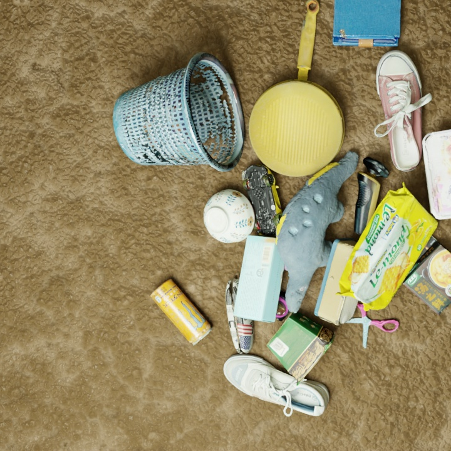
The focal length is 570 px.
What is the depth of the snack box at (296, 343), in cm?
120.5
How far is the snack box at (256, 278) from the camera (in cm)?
118.7
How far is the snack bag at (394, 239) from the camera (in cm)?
113.0
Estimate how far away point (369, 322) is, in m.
1.225
